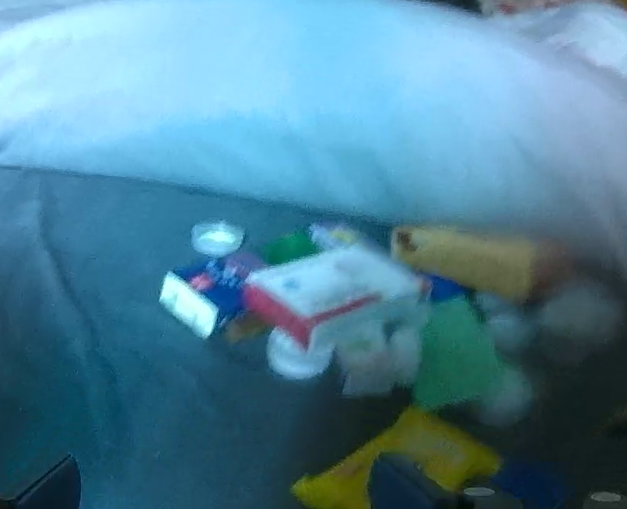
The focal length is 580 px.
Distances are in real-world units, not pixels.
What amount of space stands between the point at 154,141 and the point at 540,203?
35.8 centimetres

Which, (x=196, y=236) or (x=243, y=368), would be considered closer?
(x=243, y=368)

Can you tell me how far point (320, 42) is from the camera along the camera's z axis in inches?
20.54

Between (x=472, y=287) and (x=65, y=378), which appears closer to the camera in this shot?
(x=65, y=378)

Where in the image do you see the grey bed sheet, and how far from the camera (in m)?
[29,320], 0.344 m

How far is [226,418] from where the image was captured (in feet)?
0.974

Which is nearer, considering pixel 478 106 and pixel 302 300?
pixel 302 300

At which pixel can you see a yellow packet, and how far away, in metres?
(436, 447), 0.293 metres

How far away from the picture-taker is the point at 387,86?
0.510 m

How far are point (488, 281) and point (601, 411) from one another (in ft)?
0.413

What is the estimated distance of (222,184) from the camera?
538mm

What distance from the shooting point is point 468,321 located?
14.68 inches

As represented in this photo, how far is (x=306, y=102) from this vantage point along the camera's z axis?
1.684ft

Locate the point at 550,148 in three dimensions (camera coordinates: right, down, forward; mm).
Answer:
(216, -99, 492)

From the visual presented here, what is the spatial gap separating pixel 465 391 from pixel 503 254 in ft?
0.395

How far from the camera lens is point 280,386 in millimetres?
324

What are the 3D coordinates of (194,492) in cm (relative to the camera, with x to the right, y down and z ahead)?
(-5.4, 11.1, 25.1)

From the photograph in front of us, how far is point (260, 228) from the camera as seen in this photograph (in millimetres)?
494

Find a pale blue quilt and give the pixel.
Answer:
(253, 85)

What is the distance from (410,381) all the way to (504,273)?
0.121 m
